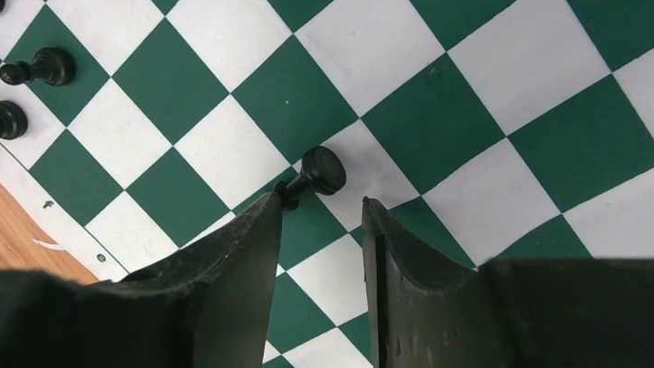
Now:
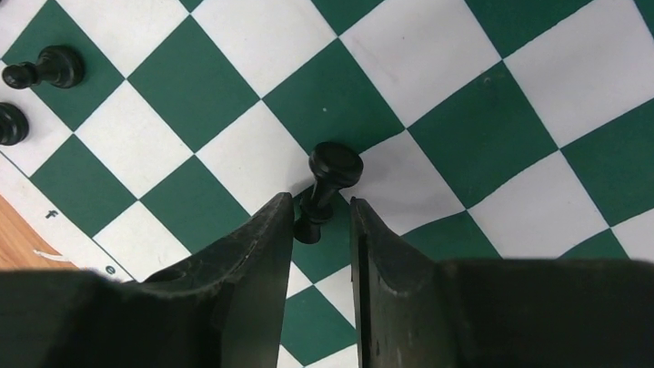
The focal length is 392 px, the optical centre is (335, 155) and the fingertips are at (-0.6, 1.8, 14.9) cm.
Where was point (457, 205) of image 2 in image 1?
[412, 191]
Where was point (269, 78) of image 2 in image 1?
[236, 74]
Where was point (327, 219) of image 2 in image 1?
[295, 209]
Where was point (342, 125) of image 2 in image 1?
[303, 116]
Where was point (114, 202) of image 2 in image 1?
[103, 192]
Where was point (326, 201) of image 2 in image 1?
[301, 196]
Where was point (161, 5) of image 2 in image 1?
[139, 9]
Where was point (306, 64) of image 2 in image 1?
[268, 59]
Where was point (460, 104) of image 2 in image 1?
[409, 94]
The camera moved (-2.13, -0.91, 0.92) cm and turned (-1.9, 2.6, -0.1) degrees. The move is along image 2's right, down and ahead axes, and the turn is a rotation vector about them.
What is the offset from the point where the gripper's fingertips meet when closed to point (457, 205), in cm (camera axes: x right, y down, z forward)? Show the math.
In image 1: (412, 191)
Lens distortion: small
Without the rotation = (412, 191) rotated by (1.9, -2.6, 0.1) degrees = (393, 178)
Disparity in x = 393 - 457 = -64 px
Pixels from centre = 393 - 335 = 58 px
Depth = (focal length * move right - pixels from centre * move ahead) / disparity = (392 * (-2.13) - 58 * 0.92) / (-64) = (-834.96 - 53.36) / (-64) = -888.32 / (-64) = 13.9 cm
Right of the camera = (x - centre x) * depth / focal length = (457 - 335) * 13.9 / 392 = 4.3 cm
Down from the camera = (y - centre y) * depth / focal length = (205 - 155) * 13.9 / 392 = 1.8 cm
From the fingertips = (right, down, depth) - fingertips = (4.3, 1.8, 13.9) - (-0.6, 1.8, 14.9) = (4.9, 0.0, -1.0) cm
Is that point where the fingertips would close? maybe
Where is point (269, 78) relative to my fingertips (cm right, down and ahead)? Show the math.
In image 1: (236, 74)
Lens distortion: small
Without the rotation = (236, 74) rotated by (1.9, -2.6, 0.1) degrees = (216, 59)
Disparity in x = 216 - 269 = -53 px
Pixels from centre = 216 - 335 = -119 px
Depth = (focal length * move right - pixels from centre * move ahead) / disparity = (392 * (-2.13) - (-119) * 0.92) / (-53) = (-834.96 - (-109.48)) / (-53) = -725.48 / (-53) = 13.7 cm
Right of the camera = (x - centre x) * depth / focal length = (269 - 335) * 13.7 / 392 = -2.3 cm
Down from the camera = (y - centre y) * depth / focal length = (78 - 155) * 13.7 / 392 = -2.7 cm
From the fingertips = (right, down, depth) - fingertips = (-2.3, -2.7, 13.7) - (-0.6, 1.8, 14.9) = (-1.7, -4.5, -1.2) cm
Is that point where the fingertips would close? no
